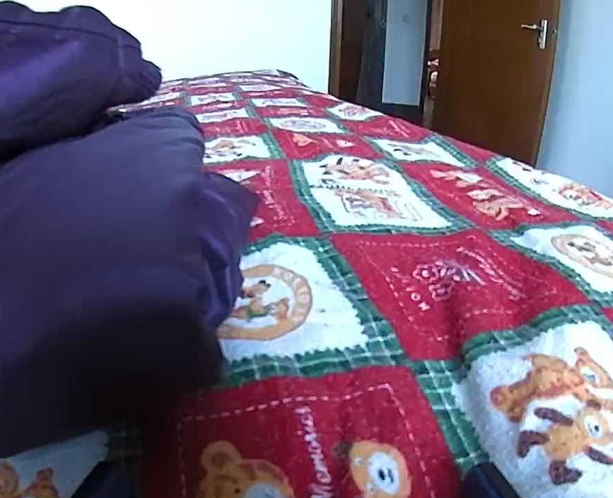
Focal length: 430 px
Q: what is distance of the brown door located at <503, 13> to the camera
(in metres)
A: Approximately 1.83m.
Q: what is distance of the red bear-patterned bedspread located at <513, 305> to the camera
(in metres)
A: Approximately 0.16m.
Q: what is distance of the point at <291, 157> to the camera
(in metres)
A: Approximately 0.36m.
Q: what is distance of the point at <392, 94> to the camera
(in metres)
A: Approximately 4.01m.
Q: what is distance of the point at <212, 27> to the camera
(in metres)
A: Approximately 1.95m.
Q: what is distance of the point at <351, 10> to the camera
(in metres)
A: Approximately 3.46m.
